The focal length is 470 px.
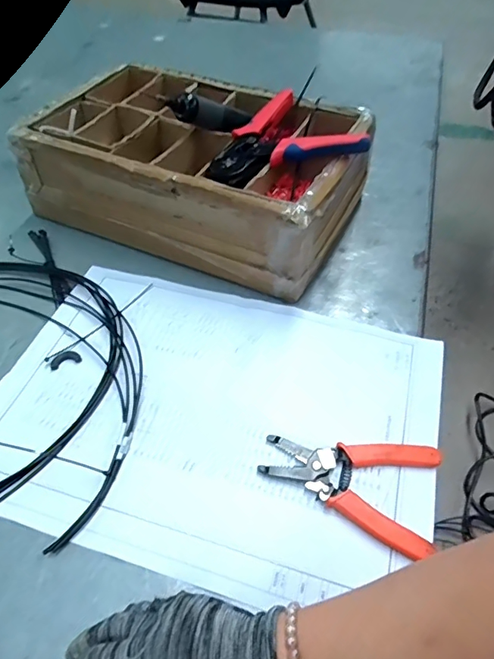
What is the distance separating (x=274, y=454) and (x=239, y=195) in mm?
256

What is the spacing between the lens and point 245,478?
0.41 metres

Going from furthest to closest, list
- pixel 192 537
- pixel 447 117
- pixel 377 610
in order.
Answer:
pixel 447 117 → pixel 192 537 → pixel 377 610

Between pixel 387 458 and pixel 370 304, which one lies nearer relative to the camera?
pixel 387 458

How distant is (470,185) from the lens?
161.5cm

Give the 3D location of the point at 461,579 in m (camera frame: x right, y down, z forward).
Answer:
(0.109, 0.127, 0.241)

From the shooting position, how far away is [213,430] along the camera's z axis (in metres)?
0.44

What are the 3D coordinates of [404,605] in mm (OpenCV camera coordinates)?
(84, 146, 250)

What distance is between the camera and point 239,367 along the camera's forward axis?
483mm

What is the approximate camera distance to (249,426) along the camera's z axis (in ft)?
1.44

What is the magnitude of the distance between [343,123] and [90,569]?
57.7cm

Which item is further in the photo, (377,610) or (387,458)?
(387,458)

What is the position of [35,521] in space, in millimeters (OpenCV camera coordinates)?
(-173, 158, 387)

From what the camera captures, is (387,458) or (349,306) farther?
(349,306)

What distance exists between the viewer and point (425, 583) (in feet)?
0.83

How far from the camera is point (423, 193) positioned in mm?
687

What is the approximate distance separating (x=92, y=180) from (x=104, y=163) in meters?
0.04

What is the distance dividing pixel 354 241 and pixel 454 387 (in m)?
0.63

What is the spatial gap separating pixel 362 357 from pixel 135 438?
0.799ft

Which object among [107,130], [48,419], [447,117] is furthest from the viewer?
[447,117]

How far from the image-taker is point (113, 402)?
458 mm

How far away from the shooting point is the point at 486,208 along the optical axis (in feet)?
5.24

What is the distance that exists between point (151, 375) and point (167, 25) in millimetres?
1152
